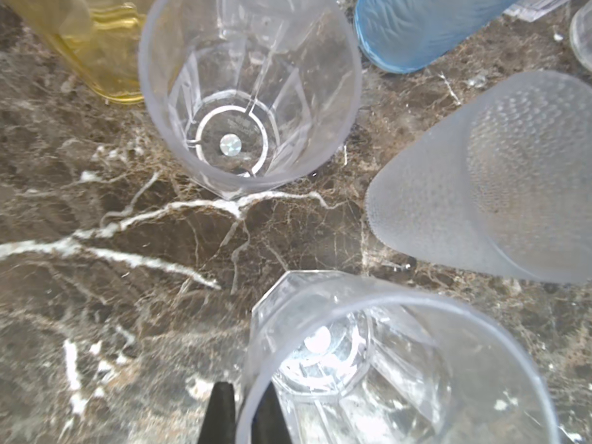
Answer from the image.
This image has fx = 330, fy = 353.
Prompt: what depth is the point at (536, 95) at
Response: 6.0 in

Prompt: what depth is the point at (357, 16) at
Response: 9.0 in

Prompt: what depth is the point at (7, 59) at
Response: 6.6 in

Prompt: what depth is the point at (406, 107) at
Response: 9.6 in

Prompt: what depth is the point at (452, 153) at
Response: 5.4 in

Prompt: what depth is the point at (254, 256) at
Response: 8.0 in

